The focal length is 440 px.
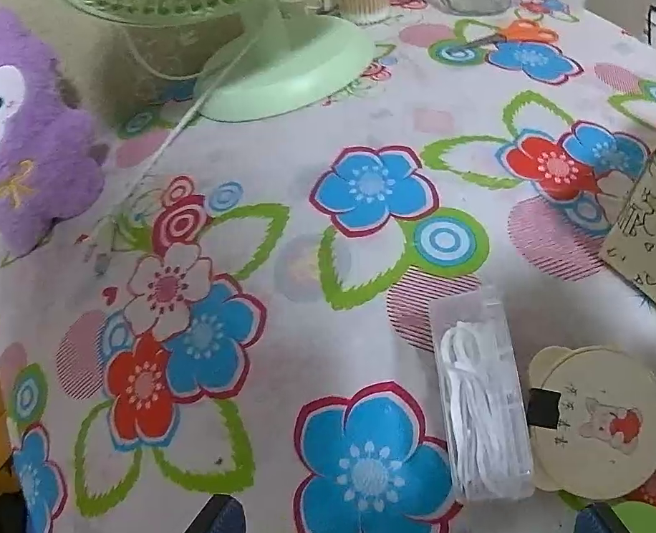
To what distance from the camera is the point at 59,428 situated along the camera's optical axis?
0.808ft

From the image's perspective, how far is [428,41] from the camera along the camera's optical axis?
1.274 ft

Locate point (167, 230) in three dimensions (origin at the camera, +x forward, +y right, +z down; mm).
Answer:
(312, -119, -31)

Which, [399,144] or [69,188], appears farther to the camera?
[69,188]

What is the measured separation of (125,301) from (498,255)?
0.799ft

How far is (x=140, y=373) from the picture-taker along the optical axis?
251mm

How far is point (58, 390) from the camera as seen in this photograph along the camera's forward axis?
10.36 inches

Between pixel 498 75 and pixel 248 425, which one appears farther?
pixel 498 75

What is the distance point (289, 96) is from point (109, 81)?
0.211m

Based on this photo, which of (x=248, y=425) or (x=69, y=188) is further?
(x=69, y=188)

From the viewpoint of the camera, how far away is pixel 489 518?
0.538 ft

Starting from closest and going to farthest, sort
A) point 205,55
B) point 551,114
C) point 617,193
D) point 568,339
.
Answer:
point 568,339
point 617,193
point 551,114
point 205,55

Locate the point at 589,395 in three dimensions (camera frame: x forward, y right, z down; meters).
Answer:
(0.170, 0.120, 0.055)

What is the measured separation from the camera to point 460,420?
15.8 centimetres

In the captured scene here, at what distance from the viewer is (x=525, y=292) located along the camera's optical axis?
0.221 metres

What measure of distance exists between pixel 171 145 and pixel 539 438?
0.366 metres

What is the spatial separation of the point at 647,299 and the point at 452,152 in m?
0.160

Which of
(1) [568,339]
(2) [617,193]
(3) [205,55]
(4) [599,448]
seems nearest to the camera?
(4) [599,448]

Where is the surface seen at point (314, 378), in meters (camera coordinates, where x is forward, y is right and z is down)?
(0.222, -0.008, 0.057)

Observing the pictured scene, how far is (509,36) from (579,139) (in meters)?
0.171

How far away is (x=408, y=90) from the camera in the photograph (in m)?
0.342

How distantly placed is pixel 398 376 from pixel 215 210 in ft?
0.588

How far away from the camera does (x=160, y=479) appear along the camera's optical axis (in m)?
0.211
